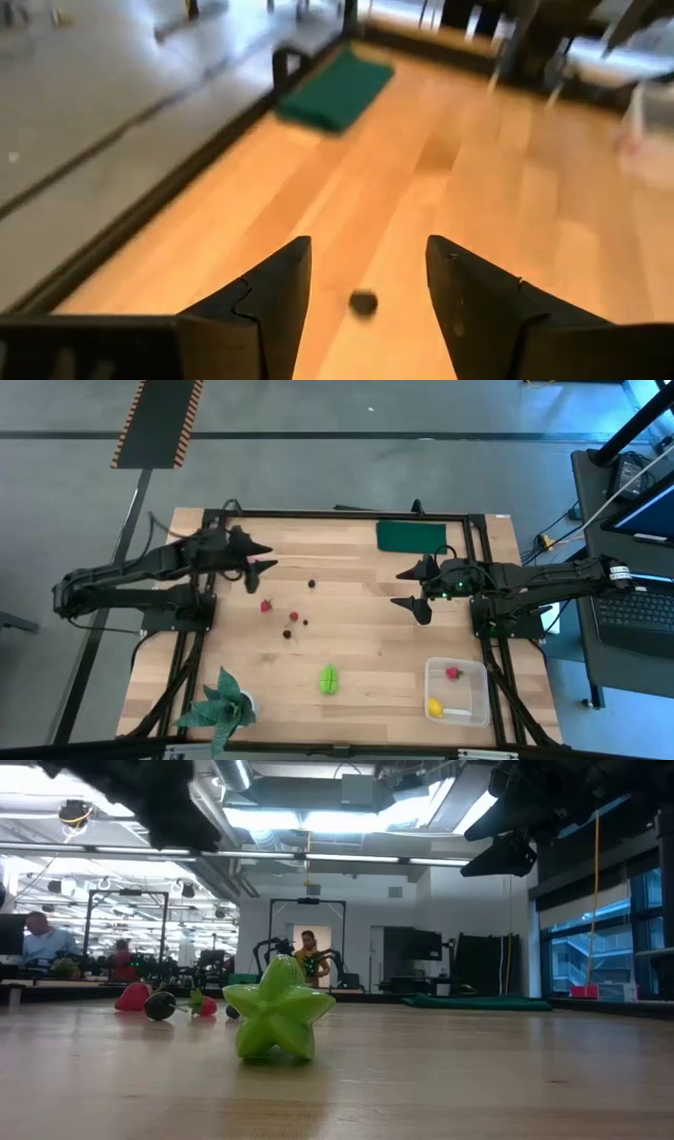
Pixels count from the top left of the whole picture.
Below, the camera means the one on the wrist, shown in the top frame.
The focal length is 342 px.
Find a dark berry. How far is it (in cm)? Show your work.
Position in the image: (362, 302)
Edges: (348, 304), (377, 304)
Apparent size = 377 - 348 = 29 px
Real size ≈ 2.8 cm
Distance from the camera = focal length × real size / apparent size = 342 × 2.8 / 29 = 33.0 cm
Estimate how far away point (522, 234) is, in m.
0.404
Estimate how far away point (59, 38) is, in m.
2.079
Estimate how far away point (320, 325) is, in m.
0.315
